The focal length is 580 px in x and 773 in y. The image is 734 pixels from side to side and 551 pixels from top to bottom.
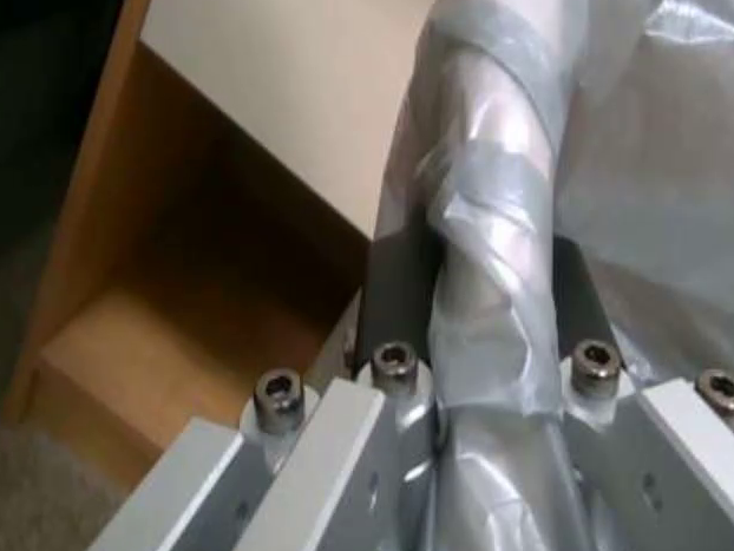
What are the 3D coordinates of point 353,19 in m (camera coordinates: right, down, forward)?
(-0.007, -0.100, 0.295)

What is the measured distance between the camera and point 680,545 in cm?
7.7

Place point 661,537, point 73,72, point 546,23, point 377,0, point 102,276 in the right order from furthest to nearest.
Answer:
point 73,72 > point 102,276 > point 377,0 > point 546,23 > point 661,537

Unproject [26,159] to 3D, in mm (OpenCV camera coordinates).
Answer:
(-341, -88, 597)

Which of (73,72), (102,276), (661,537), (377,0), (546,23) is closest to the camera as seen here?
(661,537)

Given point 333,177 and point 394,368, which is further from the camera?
point 333,177

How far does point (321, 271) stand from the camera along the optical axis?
2.193ft

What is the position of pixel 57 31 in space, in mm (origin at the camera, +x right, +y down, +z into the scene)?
(-274, -163, 518)

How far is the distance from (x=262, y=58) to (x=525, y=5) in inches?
9.10

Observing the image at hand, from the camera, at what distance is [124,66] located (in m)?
0.33

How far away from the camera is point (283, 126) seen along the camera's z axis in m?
0.33

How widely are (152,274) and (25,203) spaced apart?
0.15 m

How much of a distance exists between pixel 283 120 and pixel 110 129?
0.11 m

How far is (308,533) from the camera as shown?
69 millimetres

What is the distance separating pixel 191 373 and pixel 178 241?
0.12m

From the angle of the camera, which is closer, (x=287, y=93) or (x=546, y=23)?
(x=546, y=23)

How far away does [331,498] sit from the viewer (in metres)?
0.07

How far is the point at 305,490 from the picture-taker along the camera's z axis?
0.07 m

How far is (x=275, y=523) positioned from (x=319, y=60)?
261 millimetres

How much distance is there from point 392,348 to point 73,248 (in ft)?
1.17

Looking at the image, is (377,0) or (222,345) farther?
(222,345)

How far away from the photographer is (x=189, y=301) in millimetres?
537

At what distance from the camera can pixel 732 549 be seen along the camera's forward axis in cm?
6.6
